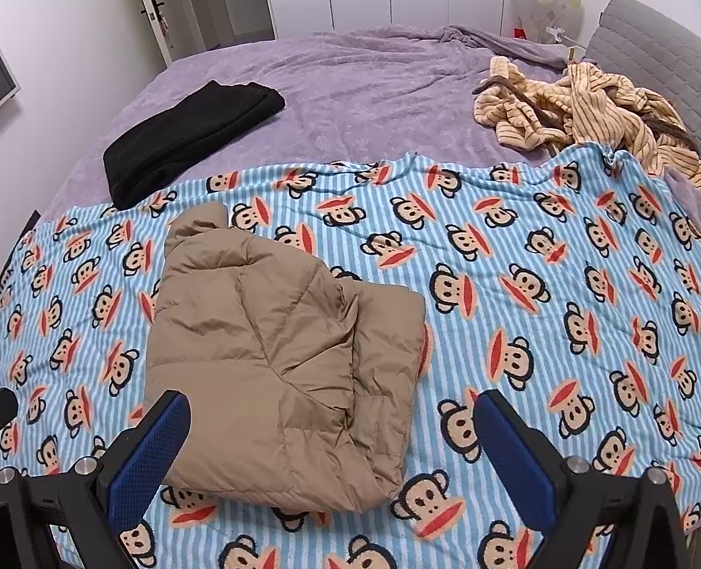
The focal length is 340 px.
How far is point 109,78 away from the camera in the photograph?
1326 millimetres

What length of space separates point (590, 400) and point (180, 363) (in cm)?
48.0

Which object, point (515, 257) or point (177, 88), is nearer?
point (515, 257)

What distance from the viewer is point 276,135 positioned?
2.147 ft

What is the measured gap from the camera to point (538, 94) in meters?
0.693

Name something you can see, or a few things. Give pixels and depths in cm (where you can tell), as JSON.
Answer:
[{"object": "crumpled striped beige garment", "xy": [591, 112], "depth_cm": 55.3}, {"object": "grey headboard", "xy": [683, 68]}, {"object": "folded black garment", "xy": [187, 139], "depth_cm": 57.2}, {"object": "blue striped monkey-print blanket", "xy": [585, 319], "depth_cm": 40.2}, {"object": "tan puffer jacket", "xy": [280, 357], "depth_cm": 27.2}]

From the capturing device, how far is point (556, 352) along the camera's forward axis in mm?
387

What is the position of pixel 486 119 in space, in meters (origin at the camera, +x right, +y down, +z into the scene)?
(0.330, -0.397, 0.693)

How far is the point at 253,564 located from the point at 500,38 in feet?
5.358

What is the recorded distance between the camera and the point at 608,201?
51.5 centimetres

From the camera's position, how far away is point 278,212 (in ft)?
1.628

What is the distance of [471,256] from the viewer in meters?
0.460

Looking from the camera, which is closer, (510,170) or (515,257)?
(515,257)

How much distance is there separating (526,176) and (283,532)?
0.679m

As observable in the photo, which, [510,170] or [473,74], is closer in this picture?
[510,170]

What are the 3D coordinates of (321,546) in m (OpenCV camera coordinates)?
(-0.024, 0.251, 0.249)

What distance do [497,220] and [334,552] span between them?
505 mm

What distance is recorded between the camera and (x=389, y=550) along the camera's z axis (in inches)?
9.74
